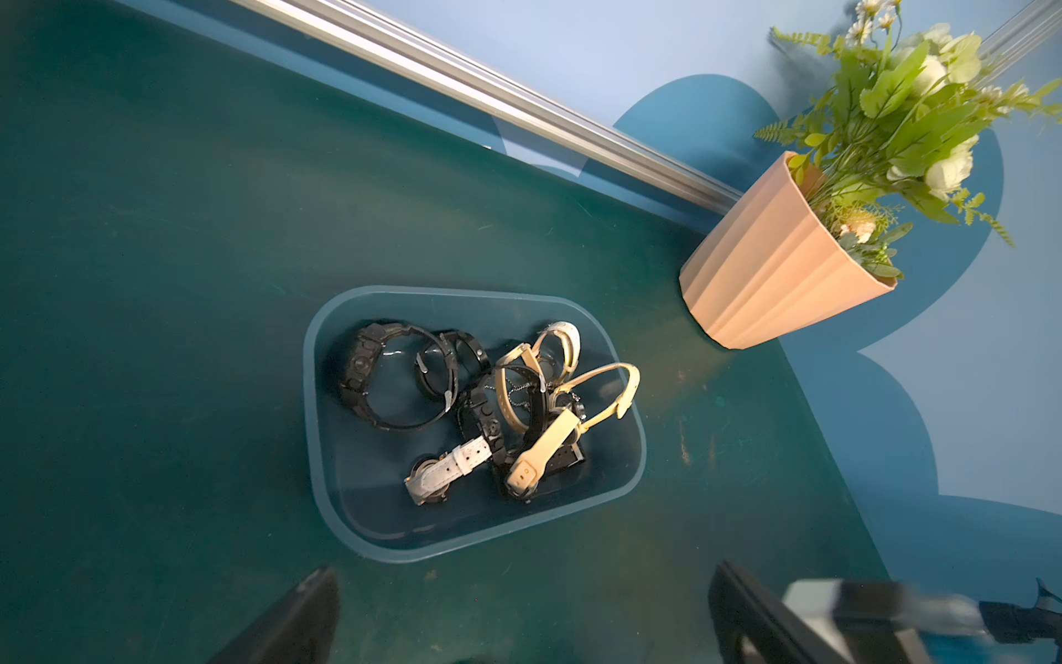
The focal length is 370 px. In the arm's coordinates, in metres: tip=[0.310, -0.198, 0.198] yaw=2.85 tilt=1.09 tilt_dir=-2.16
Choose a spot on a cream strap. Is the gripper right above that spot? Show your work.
Cream strap: at (625, 399)
Spot straight below the gripper: (385, 577)
Gap right in the picture ~ 0.145 m
Gap up in the picture ~ 0.111 m
Picture right, in the arm's axes = (cos(yaw), sin(yaw)) = (cos(2.85), sin(2.85)) = (-0.958, 0.287)
Picture up, in the arm's axes = (-sin(yaw), cos(yaw)) = (-0.287, -0.958)
Move = gap right * picture right + gap up * picture up = 0.145 * (-0.958, 0.287) + 0.111 * (-0.287, -0.958) = (-0.171, -0.065) m
New position = tip + move = (0.310, -0.198) + (-0.171, -0.065) = (0.139, -0.263) m
Distance to move = sqrt((-0.171)**2 + (-0.065)**2) = 0.183 m
Lined up (within 0.02 m)? 0.183 >= 0.02, so no
